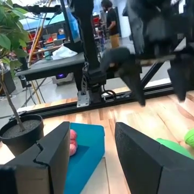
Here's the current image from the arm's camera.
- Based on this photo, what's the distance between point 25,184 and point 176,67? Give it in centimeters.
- Estimated: 32.9 centimeters.
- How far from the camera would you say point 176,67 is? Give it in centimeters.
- 32.0 centimeters.
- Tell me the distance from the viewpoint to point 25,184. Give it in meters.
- The camera is 0.037 meters from point 25,184.
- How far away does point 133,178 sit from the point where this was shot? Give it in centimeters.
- Maybe 8.1 centimeters.
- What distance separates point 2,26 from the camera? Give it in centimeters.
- Approximately 39.6 centimeters.
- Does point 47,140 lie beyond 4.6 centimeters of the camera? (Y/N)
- Y.
